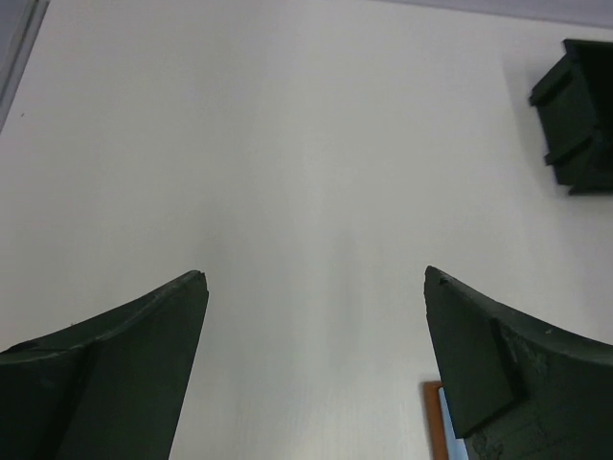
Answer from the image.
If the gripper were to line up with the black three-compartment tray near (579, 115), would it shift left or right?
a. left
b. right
b
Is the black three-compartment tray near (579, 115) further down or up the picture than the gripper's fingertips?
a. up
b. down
a
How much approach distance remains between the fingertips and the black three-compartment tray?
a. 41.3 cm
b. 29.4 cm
b
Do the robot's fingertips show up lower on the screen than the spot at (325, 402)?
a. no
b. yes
a
